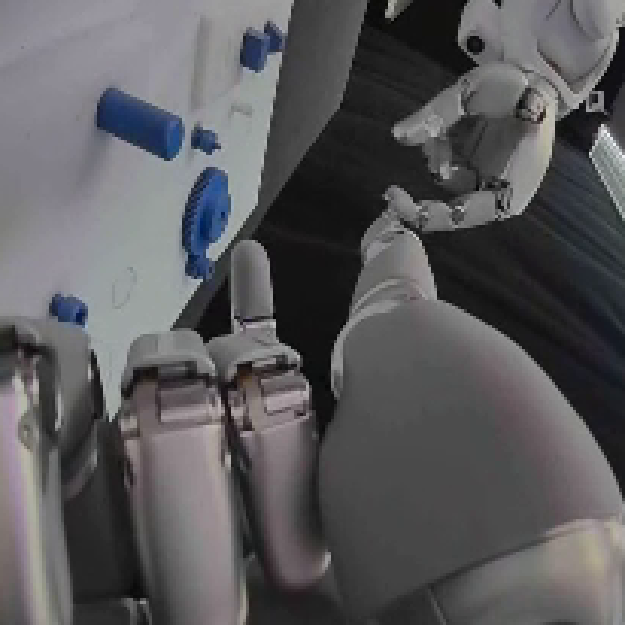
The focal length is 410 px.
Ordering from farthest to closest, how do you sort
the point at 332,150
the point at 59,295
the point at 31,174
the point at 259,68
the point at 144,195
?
the point at 332,150 → the point at 259,68 → the point at 144,195 → the point at 59,295 → the point at 31,174

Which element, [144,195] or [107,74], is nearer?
[107,74]

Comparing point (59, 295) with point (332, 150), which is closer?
point (59, 295)

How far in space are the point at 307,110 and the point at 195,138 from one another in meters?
0.360

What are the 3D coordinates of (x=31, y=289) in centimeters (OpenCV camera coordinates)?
(-12.1, -0.7, 15.4)

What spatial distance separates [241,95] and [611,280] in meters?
1.704

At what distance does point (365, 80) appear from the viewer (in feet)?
6.010

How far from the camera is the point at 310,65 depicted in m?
0.507

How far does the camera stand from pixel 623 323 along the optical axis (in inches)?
48.90

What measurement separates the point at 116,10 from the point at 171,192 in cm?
12.0

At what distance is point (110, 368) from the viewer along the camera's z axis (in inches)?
10.15

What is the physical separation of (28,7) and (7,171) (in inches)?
1.86

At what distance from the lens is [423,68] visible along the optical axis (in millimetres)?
2269

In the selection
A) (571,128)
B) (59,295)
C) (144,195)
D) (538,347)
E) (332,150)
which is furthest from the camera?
(571,128)

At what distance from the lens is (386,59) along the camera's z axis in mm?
2156

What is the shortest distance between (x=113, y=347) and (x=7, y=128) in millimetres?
152

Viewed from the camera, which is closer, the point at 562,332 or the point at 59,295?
the point at 59,295

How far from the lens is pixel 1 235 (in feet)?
0.425

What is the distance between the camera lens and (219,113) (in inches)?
11.56

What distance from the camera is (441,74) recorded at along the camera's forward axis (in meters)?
2.302

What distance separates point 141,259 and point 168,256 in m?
0.042

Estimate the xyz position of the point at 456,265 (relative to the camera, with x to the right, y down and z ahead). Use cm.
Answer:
(42.9, -11.2, 116.0)

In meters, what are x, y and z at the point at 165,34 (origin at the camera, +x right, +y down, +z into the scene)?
(-0.082, -0.118, 0.194)
